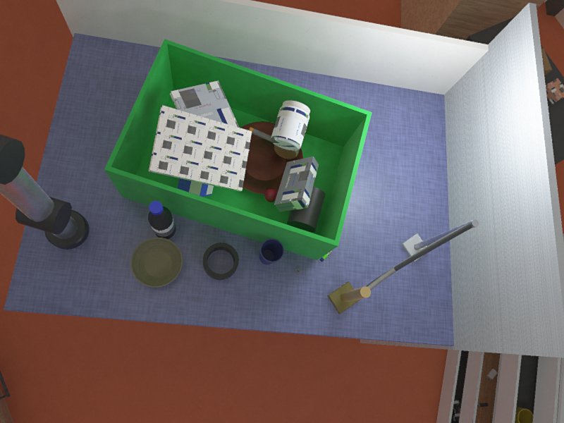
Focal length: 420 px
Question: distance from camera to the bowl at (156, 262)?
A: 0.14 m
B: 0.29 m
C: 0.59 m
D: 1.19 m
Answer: D

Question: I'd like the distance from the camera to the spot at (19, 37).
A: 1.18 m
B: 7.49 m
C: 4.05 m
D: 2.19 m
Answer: D

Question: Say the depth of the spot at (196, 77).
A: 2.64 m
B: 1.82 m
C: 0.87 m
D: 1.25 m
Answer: D

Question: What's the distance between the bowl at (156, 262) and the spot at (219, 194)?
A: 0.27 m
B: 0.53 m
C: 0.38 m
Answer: A

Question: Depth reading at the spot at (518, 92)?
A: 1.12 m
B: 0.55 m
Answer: A

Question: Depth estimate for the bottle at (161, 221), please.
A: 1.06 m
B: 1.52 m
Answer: A

